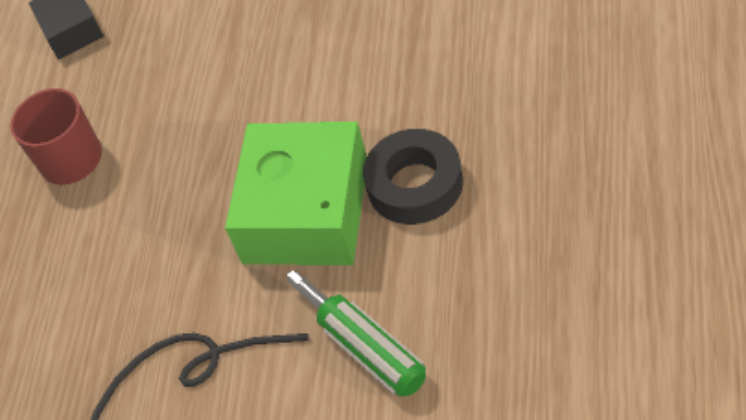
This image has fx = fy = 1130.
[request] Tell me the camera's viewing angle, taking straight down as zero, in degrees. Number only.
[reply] 36
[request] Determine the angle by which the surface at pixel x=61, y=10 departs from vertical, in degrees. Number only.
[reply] 90
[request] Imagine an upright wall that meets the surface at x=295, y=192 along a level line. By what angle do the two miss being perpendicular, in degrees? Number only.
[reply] 0
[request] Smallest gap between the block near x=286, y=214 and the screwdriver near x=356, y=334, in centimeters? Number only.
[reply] 1.2
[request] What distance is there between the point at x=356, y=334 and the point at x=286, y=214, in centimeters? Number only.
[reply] 8.7
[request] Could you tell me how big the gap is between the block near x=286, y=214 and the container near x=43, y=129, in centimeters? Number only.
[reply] 11.9
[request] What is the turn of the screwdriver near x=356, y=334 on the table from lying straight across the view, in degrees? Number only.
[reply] 47
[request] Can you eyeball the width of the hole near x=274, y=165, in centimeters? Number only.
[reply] 2.3
